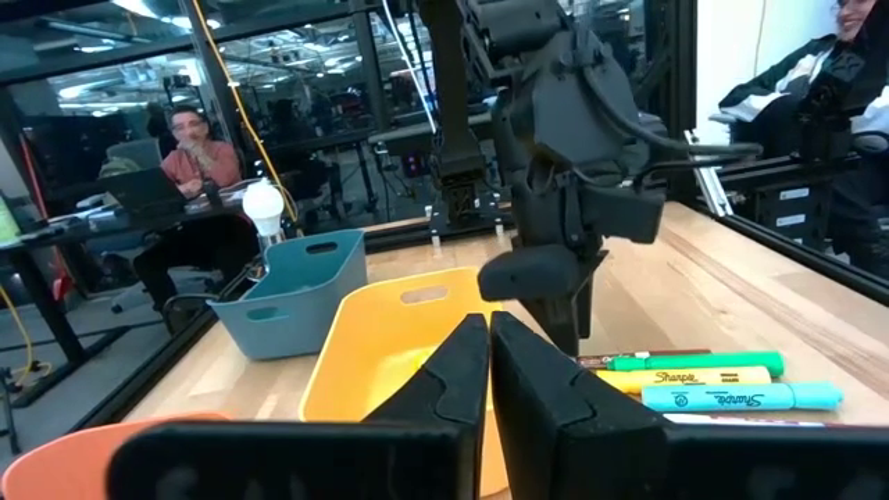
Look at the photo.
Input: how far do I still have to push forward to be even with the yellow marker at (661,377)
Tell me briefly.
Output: 18.5 cm ahead.
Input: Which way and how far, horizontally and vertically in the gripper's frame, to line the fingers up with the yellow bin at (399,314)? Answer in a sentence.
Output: The sideways and vertical offset from the gripper's axis to the yellow bin at (399,314) is 5.9 cm to the left and 15.0 cm down.
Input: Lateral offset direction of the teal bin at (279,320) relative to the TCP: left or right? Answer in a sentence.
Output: It's left for the teal bin at (279,320).
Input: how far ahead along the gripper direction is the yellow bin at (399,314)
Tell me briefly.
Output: 29.6 cm forward.
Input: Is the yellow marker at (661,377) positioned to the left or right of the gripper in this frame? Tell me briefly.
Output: My answer: right.
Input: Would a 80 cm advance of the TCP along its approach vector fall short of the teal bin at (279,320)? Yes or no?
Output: No.
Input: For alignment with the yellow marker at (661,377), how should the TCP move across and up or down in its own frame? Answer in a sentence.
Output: Shift 14.7 cm to the right and 14.3 cm down.
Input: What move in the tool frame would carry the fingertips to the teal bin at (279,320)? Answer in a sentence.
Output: In the end effector's own frame, reaching the teal bin at (279,320) takes a move of 18.5 cm to the left, 16.6 cm down and 31.4 cm forward.
